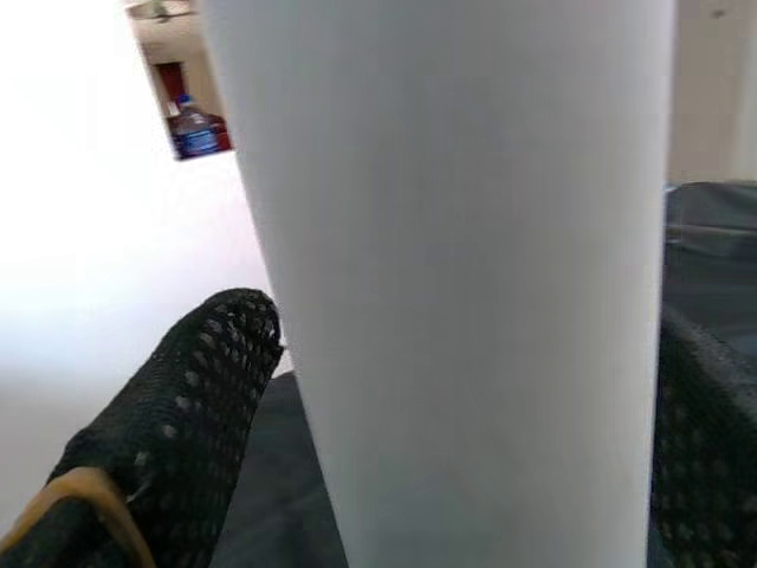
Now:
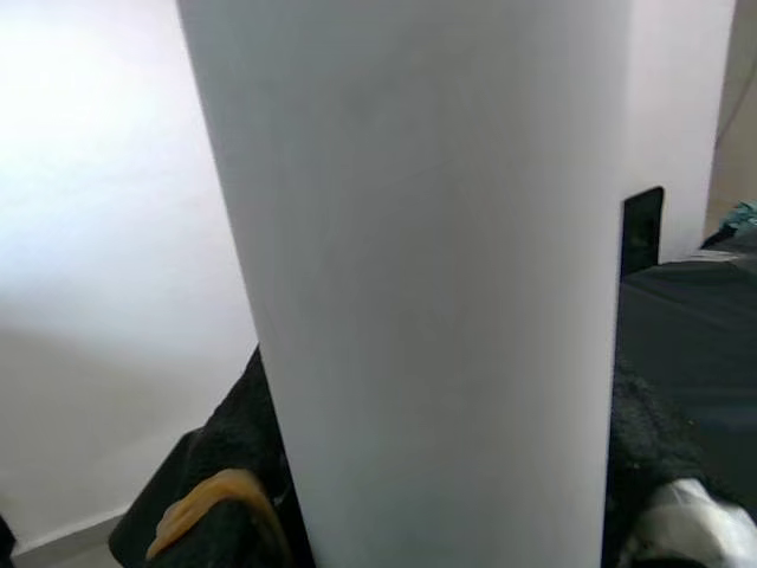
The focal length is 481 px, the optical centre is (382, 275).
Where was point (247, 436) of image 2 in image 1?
on the gripper
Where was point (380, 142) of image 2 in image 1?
out of view
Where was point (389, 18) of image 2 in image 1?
out of view
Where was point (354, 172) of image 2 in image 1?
out of view
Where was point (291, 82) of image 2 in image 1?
out of view
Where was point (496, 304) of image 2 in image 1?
out of view
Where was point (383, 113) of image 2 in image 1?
out of view
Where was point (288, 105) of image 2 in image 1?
out of view
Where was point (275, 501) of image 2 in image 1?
on the gripper
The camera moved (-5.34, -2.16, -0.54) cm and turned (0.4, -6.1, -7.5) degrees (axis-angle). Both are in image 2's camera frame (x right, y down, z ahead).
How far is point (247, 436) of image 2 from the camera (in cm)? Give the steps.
Match in image 1: it moves with the camera, so can't triangulate
Depth by eye ≈ 6.0 cm
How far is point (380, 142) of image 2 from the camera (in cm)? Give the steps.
Match in image 1: out of view, so can't triangulate
Depth by eye ≈ 4.4 cm
